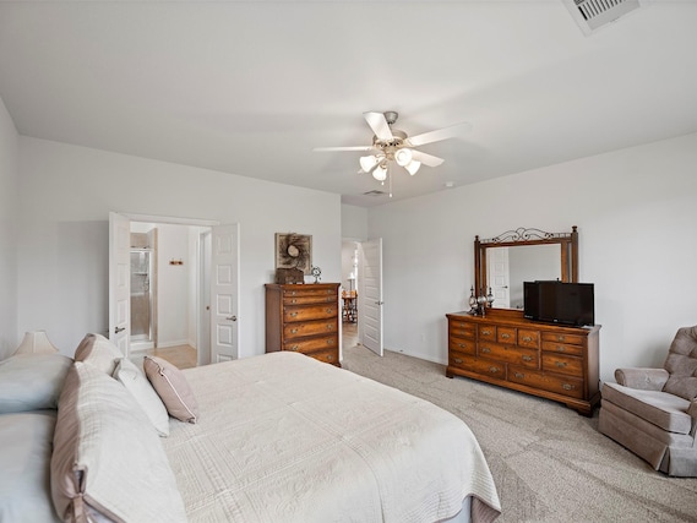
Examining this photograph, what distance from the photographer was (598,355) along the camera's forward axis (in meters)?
3.71

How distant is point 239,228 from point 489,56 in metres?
3.21

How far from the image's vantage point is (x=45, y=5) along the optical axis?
1541mm

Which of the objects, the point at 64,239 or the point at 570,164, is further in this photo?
the point at 570,164

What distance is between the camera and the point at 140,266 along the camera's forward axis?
635 cm

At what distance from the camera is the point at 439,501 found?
1.50 m

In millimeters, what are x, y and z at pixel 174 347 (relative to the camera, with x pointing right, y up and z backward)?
(-3296, -1622, -6201)

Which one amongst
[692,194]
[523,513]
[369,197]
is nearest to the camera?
[523,513]

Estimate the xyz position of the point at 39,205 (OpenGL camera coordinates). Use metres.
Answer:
(-2.97, 0.54, -3.13)

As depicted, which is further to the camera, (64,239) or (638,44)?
(64,239)

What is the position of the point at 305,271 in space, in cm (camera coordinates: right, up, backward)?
(-65, -15, -500)

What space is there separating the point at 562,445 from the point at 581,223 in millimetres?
2433

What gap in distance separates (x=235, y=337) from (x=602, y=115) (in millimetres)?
4243

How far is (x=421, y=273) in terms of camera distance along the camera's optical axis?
18.3 ft

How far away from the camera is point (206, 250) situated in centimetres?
532

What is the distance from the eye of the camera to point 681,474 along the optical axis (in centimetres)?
234

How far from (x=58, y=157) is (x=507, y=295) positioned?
5.37 m

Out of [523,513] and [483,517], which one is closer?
[483,517]

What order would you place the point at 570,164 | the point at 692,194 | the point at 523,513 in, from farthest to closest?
the point at 570,164, the point at 692,194, the point at 523,513

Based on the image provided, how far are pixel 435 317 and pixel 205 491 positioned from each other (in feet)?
15.1

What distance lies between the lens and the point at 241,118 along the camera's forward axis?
271 centimetres

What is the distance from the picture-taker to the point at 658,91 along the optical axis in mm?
2385

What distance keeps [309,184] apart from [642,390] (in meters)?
4.29
